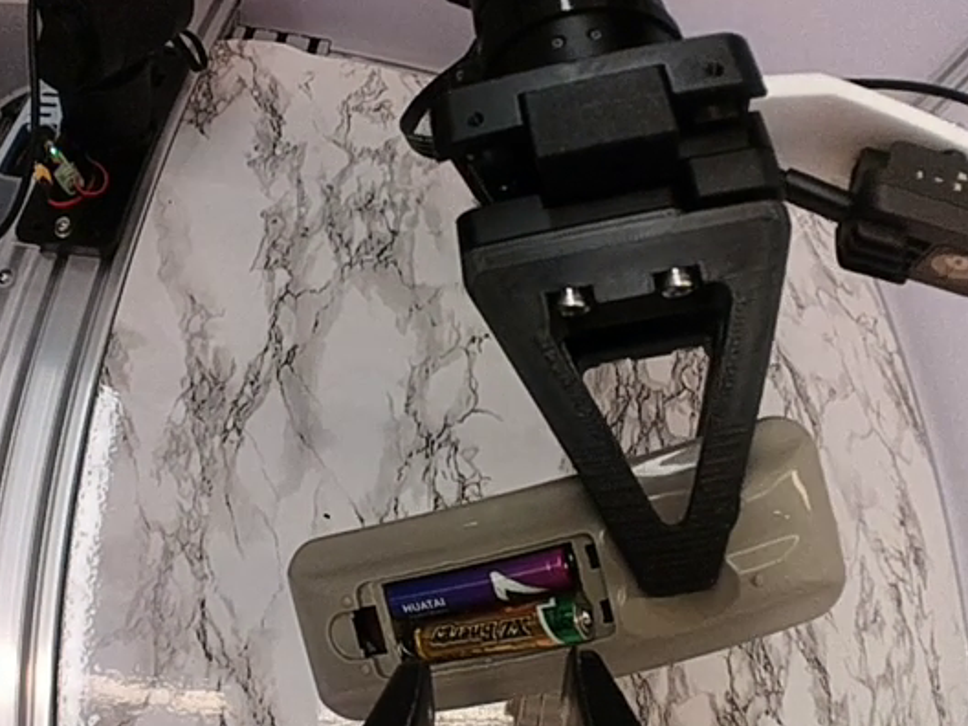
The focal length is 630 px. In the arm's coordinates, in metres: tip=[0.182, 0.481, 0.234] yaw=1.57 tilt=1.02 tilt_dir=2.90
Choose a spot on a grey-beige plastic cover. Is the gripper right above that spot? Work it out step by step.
Grey-beige plastic cover: pixel (781, 580)
Spot straight below the gripper: (325, 682)
Gap right in the picture: about 0.064 m
Gap up in the picture: about 0.017 m
Picture right, in the arm's axes = (cos(yaw), sin(yaw)) = (cos(1.57), sin(1.57)) = (0.001, 1.000)
Picture up, in the arm's axes = (-sin(yaw), cos(yaw)) = (-1.000, 0.001)
Move = gap right * picture right + gap up * picture up = 0.064 * (0.001, 1.000) + 0.017 * (-1.000, 0.001) = (-0.017, 0.064) m
New position = tip + move = (0.182, 0.481) + (-0.017, 0.064) = (0.165, 0.545) m
Distance to move = sqrt((-0.017)^2 + 0.064^2) = 0.066 m
Lined up (within 0.02 m)? 0.066 >= 0.02, so no
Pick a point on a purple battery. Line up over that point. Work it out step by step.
Purple battery: pixel (517, 580)
Spot straight below the gripper: (325, 682)
Gap right in the picture: about 0.016 m
Gap up in the picture: about 0.023 m
Picture right, in the arm's axes = (cos(yaw), sin(yaw)) = (cos(1.57), sin(1.57)) = (0.001, 1.000)
Picture up, in the arm's axes = (-sin(yaw), cos(yaw)) = (-1.000, 0.001)
Move = gap right * picture right + gap up * picture up = 0.016 * (0.001, 1.000) + 0.023 * (-1.000, 0.001) = (-0.023, 0.016) m
New position = tip + move = (0.182, 0.481) + (-0.023, 0.016) = (0.159, 0.497) m
Distance to move = sqrt((-0.023)^2 + 0.016^2) = 0.028 m
Lined up to begin with (within 0.02 m)? 0.028 >= 0.02, so no
